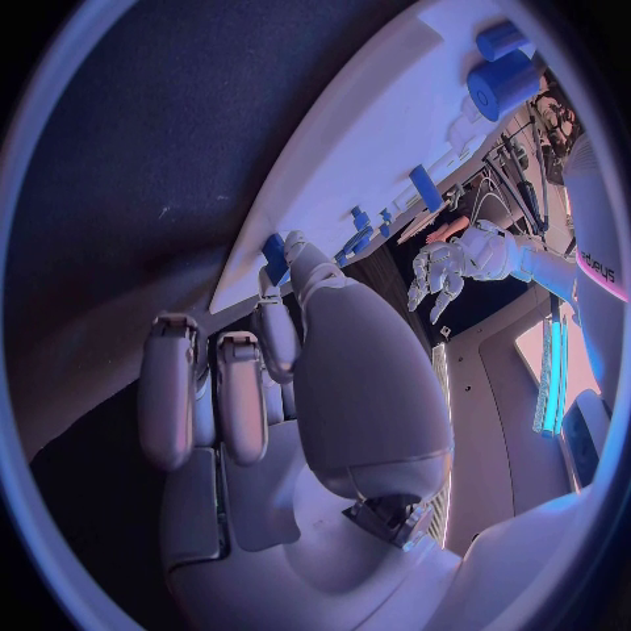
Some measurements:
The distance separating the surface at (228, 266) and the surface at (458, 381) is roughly 245.4 centimetres.
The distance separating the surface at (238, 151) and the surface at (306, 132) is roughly 2.9 centimetres.
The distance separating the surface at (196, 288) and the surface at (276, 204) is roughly 7.9 centimetres.
